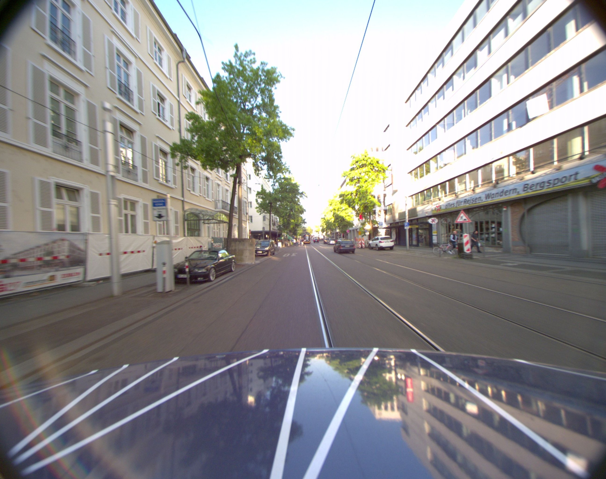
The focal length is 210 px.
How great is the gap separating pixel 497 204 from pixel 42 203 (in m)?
24.1

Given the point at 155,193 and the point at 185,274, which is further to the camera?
the point at 155,193

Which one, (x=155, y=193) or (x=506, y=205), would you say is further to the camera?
(x=506, y=205)

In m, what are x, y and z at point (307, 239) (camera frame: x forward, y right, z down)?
(76.06, 1.27, -0.81)

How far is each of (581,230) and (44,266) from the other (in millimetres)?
22970

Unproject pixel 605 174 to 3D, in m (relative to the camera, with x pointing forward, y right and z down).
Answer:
(9.56, 13.54, -3.04)

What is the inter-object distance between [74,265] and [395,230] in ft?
116

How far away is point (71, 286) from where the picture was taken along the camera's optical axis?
818 centimetres

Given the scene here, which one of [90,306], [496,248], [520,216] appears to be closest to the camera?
[90,306]

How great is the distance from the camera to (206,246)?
58.9ft

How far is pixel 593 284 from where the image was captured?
672 cm

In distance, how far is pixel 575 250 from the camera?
441 inches

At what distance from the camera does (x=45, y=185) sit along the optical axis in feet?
24.7

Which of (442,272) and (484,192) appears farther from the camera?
(484,192)

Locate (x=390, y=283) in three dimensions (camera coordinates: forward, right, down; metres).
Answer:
(7.26, 2.93, 1.43)

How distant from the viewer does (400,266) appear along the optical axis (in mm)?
11858

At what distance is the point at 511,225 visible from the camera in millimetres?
14600

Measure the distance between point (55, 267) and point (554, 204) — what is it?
2349 cm

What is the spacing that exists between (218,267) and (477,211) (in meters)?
23.0

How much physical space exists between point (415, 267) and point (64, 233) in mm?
15357

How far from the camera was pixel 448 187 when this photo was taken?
2043 centimetres

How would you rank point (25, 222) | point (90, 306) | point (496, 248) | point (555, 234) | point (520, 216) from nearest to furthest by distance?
point (90, 306) → point (25, 222) → point (555, 234) → point (520, 216) → point (496, 248)

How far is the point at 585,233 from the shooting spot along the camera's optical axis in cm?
1087
